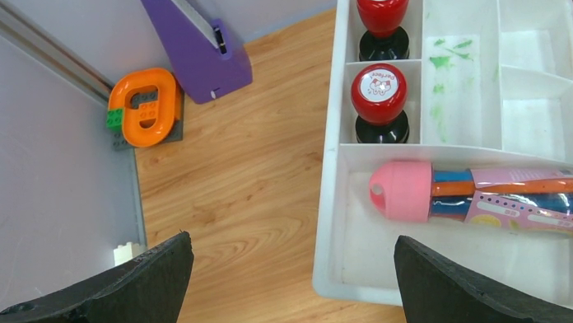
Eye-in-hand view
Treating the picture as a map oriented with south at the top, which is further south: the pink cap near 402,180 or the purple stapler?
the purple stapler

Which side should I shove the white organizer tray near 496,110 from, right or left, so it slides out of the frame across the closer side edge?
left

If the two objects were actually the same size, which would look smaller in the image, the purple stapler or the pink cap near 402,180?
the purple stapler

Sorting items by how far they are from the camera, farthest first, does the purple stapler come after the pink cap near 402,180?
no

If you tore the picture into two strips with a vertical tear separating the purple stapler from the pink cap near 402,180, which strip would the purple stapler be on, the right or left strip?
left

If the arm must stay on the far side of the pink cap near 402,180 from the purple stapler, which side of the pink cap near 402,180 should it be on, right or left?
right

